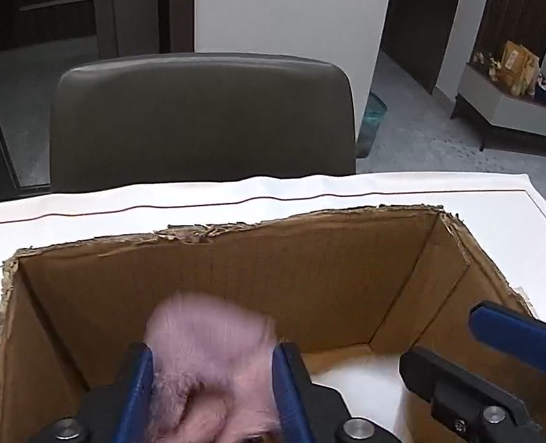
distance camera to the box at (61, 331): 8 in
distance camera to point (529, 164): 86 in
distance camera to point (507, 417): 4 in
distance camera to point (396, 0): 113 in
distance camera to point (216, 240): 7 in
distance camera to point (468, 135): 90 in
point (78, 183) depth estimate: 17 in
